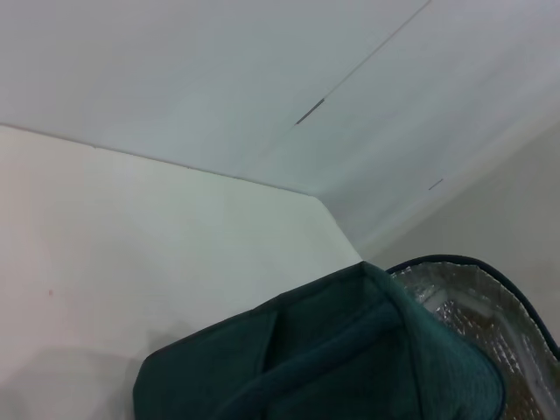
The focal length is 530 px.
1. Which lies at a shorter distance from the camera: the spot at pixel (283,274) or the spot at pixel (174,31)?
The spot at pixel (174,31).
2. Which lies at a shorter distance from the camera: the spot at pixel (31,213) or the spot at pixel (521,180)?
The spot at pixel (31,213).
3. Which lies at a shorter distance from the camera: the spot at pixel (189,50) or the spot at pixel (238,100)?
The spot at pixel (189,50).
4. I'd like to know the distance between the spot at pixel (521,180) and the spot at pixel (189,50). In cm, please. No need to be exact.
127 cm.
